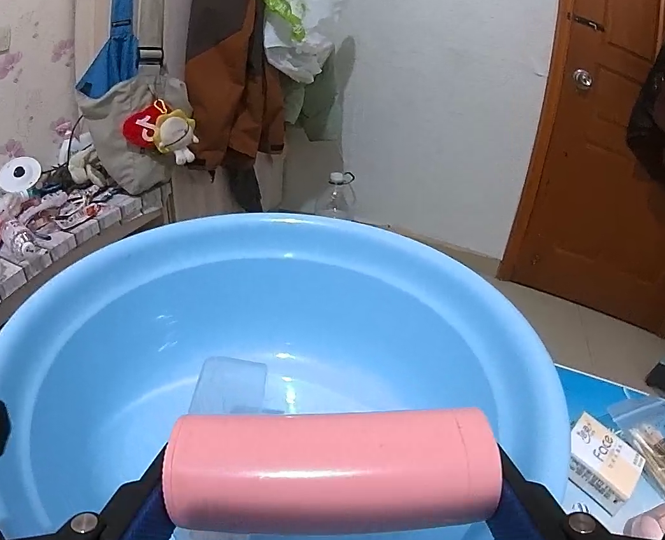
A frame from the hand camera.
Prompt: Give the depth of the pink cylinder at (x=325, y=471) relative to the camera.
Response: 8.6 cm

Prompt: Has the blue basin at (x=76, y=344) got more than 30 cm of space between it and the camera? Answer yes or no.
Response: no

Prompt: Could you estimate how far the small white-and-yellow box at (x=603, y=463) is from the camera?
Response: 17.8 cm

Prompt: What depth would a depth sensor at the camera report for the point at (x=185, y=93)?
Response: 88.2 cm

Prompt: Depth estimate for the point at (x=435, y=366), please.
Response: 20.1 cm

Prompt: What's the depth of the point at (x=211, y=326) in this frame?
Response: 25.1 cm

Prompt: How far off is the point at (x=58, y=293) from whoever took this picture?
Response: 17.7 cm

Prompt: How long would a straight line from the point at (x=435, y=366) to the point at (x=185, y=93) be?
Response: 95.5 cm

